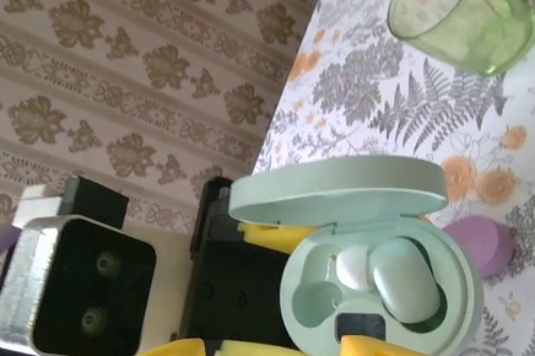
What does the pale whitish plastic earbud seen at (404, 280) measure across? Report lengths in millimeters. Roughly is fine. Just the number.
14

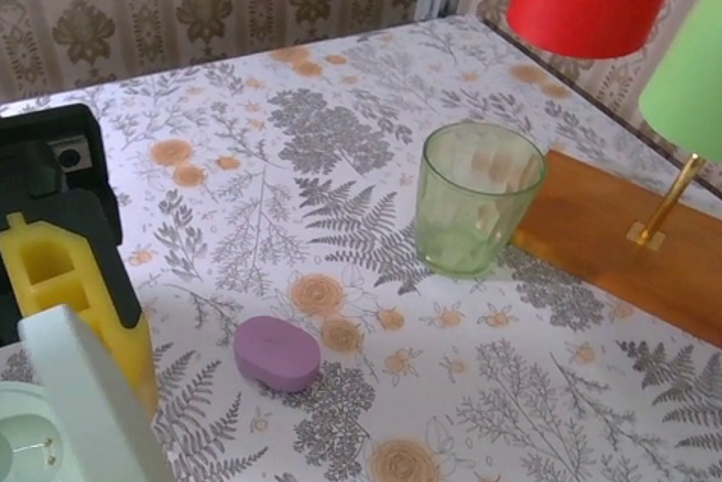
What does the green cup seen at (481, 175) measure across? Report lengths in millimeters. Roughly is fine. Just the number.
73

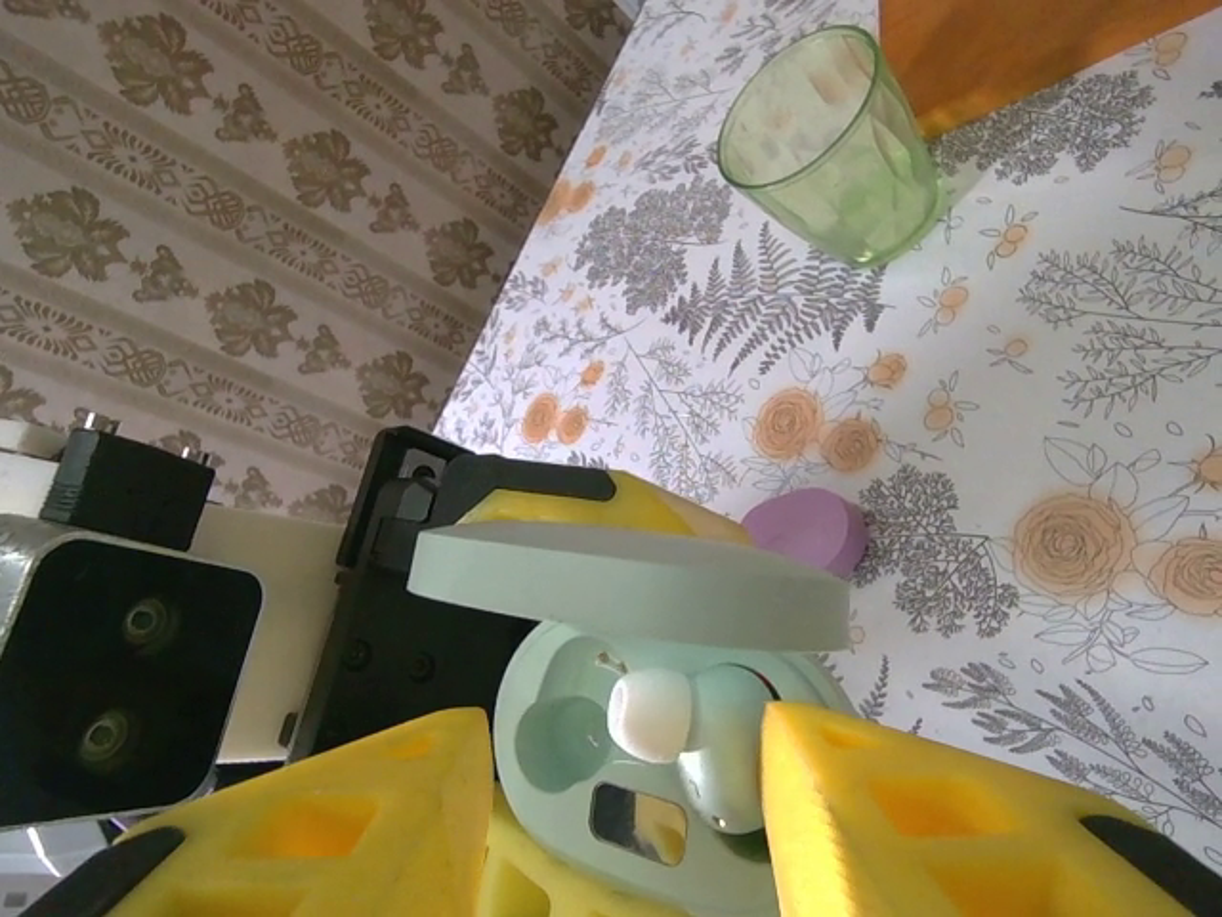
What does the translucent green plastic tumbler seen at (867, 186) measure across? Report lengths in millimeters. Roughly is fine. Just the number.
77

